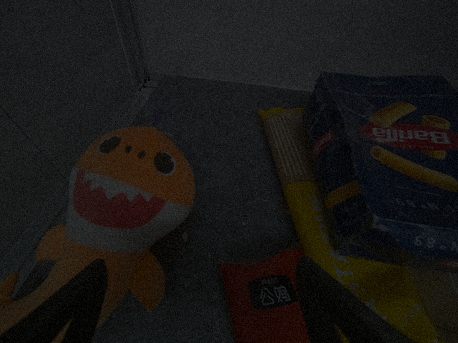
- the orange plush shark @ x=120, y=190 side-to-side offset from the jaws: 65 millimeters to the left.
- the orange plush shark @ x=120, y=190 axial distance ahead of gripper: 70 millimeters.
